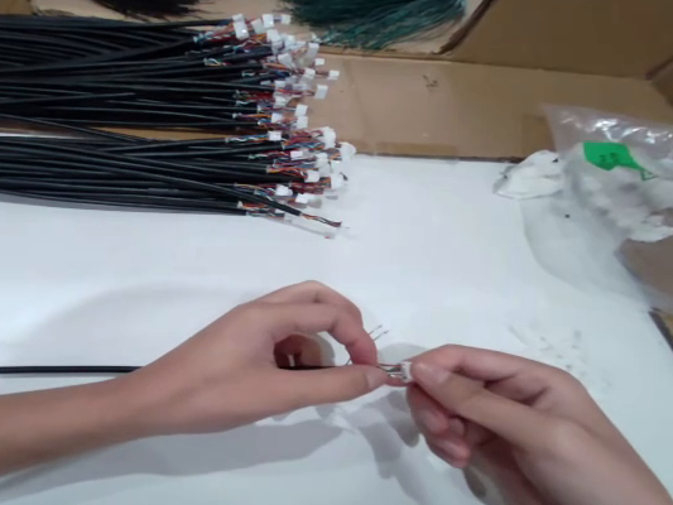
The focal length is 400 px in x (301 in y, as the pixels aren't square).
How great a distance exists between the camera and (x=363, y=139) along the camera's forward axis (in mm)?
370

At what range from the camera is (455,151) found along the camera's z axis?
39.1 cm

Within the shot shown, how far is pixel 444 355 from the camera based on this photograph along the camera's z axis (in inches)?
8.23

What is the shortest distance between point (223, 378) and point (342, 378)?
0.163ft

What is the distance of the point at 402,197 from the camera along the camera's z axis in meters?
0.348

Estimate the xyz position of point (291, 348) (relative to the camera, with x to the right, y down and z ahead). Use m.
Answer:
(-0.024, 0.068, 0.212)

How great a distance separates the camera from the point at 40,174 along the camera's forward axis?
211 millimetres

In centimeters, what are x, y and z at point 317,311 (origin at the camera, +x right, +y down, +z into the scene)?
(-0.9, 3.6, 18.7)

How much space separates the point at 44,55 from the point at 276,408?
0.358m

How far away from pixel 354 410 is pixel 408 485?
5.2cm

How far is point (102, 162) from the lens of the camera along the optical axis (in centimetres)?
22.4

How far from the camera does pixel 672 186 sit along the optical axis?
1.407 feet

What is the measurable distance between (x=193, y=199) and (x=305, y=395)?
17.6cm

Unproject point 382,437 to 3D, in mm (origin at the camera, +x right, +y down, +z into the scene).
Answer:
(24, 134, 226)

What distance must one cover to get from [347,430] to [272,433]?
1.67 inches

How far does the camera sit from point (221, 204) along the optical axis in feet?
0.868

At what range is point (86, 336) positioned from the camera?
192 millimetres
